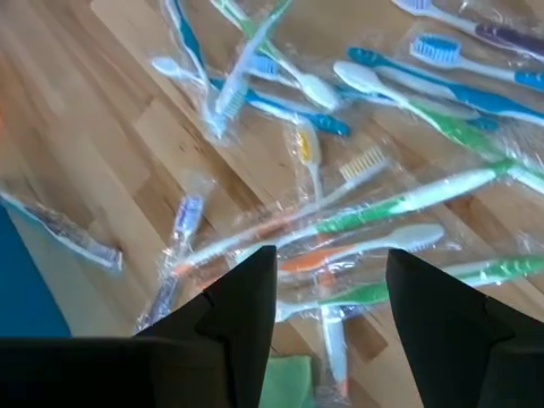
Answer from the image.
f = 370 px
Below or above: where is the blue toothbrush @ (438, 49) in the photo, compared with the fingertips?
above
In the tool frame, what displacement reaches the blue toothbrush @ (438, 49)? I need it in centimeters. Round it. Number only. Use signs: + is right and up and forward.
(8, 7, 15)
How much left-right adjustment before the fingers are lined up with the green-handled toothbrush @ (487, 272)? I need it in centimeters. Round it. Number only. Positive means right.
10
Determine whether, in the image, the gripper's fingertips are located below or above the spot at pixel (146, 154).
below
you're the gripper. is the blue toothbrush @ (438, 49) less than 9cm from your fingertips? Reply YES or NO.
NO
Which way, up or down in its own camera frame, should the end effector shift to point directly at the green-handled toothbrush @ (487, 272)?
down
